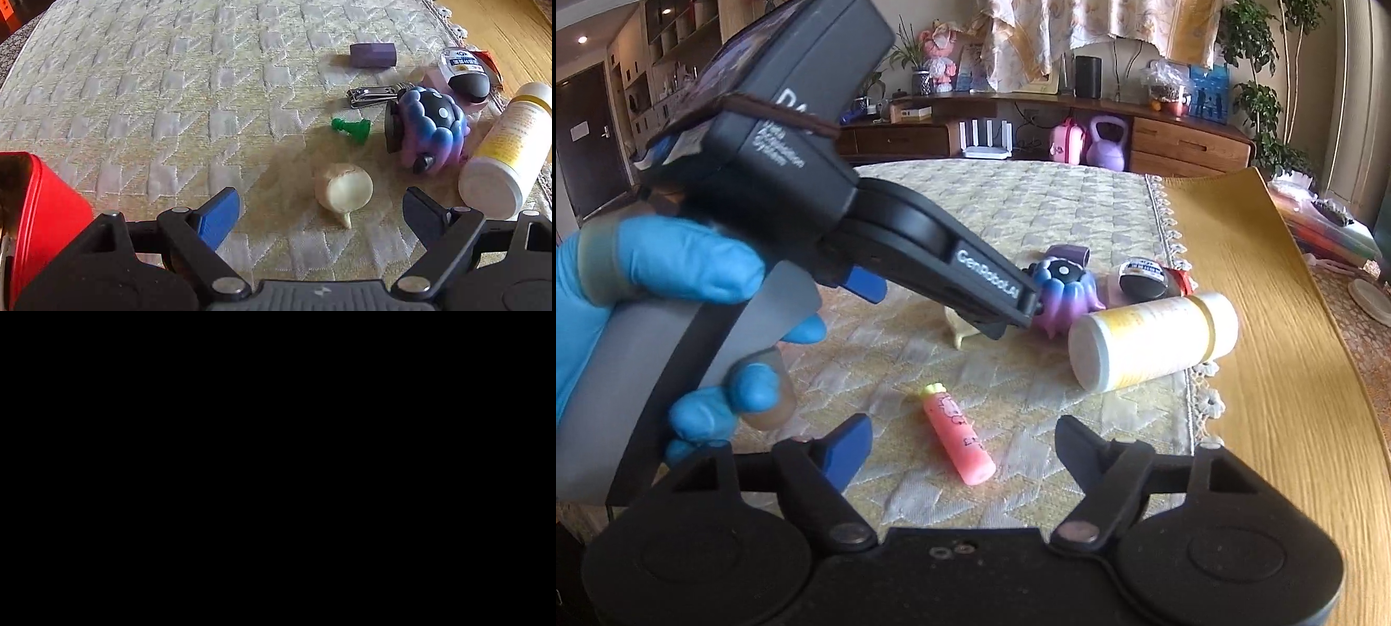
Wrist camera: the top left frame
Please work out how wide the funnel at 343,193 is. Give it in centimeters.
3.0 cm
From the camera, how far is the funnel at 343,193 (centimeters)?
16.2 cm
